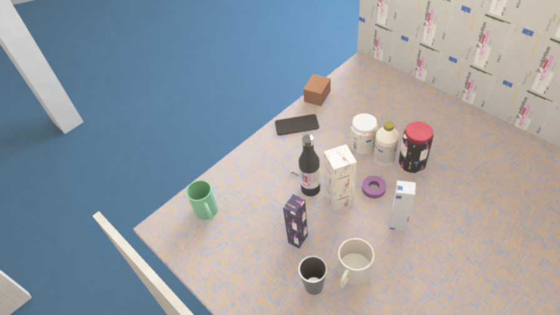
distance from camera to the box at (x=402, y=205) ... 1.18 m.
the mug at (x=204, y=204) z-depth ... 1.28 m.
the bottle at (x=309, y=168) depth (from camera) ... 1.27 m.
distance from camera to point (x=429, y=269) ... 1.20 m.
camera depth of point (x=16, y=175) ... 2.40 m.
